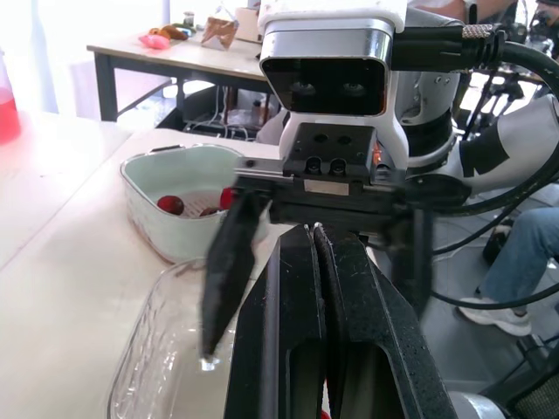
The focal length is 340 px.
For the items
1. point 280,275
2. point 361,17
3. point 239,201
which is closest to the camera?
point 280,275

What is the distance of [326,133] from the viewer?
0.479ft

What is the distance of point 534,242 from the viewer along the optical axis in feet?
3.478

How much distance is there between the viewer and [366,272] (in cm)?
6.7

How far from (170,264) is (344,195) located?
261mm

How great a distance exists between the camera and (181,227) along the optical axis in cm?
31.9

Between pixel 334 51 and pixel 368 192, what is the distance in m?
0.057

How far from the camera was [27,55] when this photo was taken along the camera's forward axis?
2.960 ft

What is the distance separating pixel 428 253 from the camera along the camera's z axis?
128 mm

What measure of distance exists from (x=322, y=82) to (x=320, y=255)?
0.225ft

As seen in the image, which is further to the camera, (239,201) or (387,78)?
(239,201)

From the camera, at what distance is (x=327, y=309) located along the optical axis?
2.50 inches

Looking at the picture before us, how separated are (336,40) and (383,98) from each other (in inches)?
1.11

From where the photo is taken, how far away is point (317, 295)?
63mm

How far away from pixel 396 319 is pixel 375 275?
0.033ft

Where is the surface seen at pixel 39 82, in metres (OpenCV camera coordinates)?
(-0.672, -0.358, 0.943)

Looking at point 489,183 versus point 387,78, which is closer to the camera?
point 387,78

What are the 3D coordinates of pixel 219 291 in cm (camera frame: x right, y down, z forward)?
(-2.2, 3.0, 12.5)

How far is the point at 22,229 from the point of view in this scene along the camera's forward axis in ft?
1.226

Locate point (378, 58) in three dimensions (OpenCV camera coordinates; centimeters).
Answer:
(2.9, -4.5, 10.1)

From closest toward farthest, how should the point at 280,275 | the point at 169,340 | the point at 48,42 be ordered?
the point at 280,275
the point at 169,340
the point at 48,42

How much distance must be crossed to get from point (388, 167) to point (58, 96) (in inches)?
44.78

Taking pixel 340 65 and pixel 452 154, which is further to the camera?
pixel 452 154
